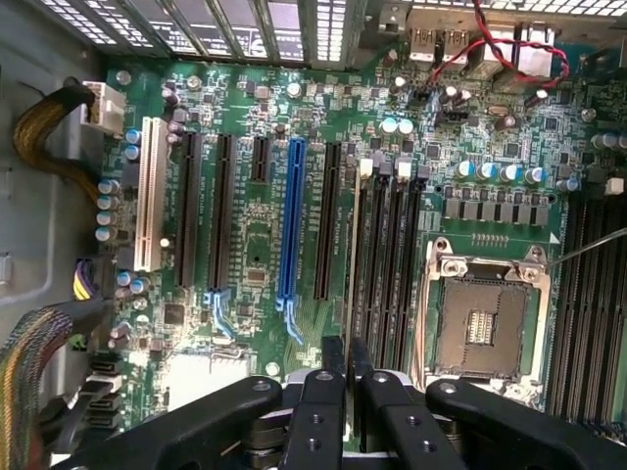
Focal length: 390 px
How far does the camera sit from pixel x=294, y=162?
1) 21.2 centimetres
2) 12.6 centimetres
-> 1
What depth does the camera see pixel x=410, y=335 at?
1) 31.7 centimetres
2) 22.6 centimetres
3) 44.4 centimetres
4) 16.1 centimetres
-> 2
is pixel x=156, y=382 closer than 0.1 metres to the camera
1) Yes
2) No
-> 2
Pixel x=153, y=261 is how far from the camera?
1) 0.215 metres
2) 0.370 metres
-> 1
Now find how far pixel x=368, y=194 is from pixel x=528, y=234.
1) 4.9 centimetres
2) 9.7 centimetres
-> 2
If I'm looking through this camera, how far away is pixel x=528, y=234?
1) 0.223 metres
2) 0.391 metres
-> 1
